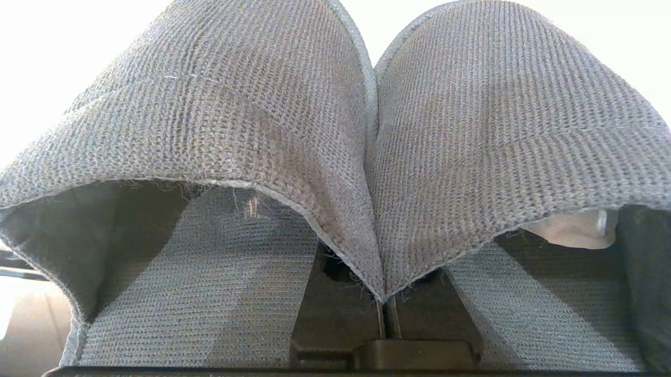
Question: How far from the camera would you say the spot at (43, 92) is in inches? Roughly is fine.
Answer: 19 in.

